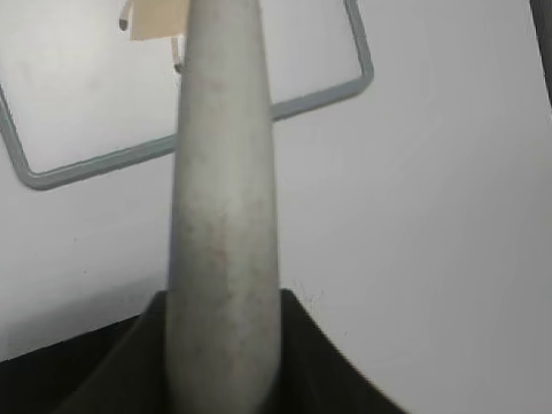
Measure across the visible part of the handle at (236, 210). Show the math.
True span ~ 1.7 cm
Endpoints: (172, 210), (276, 210)
Apparent span = 276 - 172 = 104 px
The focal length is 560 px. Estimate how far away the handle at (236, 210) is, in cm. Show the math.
Distance from the camera = focal length * true span / apparent span = 560 * 1.7 / 104 = 9.2 cm
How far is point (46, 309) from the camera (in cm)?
32.4
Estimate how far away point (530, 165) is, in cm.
38.2
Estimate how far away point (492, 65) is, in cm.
37.0
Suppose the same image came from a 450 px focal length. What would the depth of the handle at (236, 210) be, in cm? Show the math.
Distance from the camera = focal length * true span / apparent span = 450 * 1.7 / 104 = 7.4 cm
